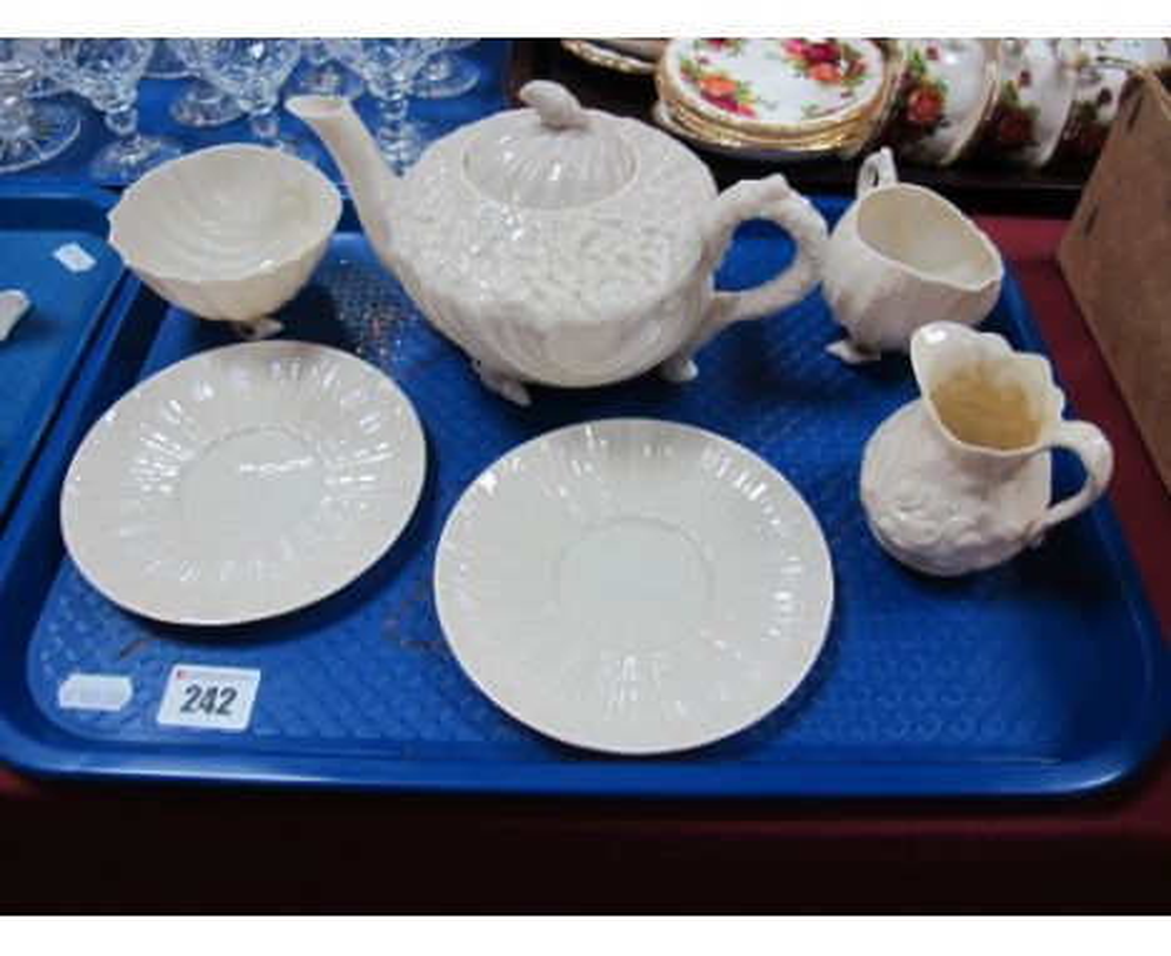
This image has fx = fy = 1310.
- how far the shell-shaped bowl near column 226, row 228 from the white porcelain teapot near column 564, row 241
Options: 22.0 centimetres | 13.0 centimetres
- 22.0 centimetres
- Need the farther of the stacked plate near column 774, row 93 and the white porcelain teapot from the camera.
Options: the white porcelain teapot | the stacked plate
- the stacked plate
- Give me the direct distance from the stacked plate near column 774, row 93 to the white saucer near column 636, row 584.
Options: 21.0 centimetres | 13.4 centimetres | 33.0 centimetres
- 33.0 centimetres
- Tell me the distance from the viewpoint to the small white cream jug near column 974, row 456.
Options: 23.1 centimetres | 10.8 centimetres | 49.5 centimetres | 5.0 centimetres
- 49.5 centimetres
